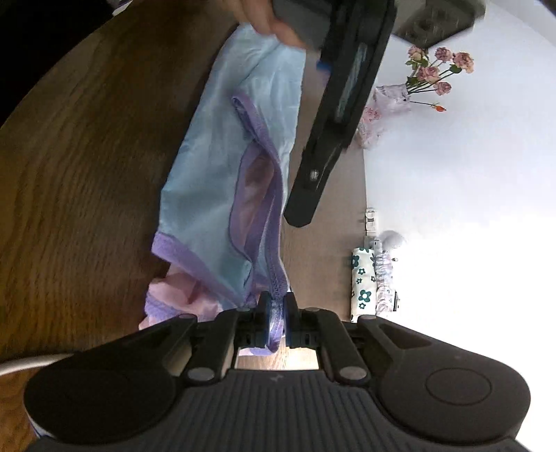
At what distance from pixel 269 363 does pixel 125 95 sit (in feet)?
0.76

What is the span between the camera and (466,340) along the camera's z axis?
0.54 m

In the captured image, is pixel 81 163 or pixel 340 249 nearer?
pixel 81 163

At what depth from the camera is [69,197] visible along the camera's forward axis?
8.1 centimetres

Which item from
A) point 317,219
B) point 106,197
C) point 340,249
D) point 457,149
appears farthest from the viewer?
point 457,149

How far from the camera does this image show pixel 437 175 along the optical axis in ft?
2.53

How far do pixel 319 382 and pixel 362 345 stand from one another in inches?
1.24

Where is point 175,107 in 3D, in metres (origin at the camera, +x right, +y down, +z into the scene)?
(-0.064, -0.079, 0.137)

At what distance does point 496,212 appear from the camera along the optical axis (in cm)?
62.0

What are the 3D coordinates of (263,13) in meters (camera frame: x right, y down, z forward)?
(-0.009, -0.132, 0.111)

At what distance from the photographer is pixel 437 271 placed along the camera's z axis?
661mm

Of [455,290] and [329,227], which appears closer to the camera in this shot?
[329,227]

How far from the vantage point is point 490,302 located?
0.54m

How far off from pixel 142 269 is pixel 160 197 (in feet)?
0.13

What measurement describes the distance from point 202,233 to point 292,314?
0.07m

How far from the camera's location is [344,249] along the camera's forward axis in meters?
0.50

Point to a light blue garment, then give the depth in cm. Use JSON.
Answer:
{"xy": [222, 167], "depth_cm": 16.8}

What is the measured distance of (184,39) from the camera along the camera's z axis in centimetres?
13.9

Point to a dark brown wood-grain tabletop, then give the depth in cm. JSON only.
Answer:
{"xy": [80, 167], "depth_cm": 8.6}
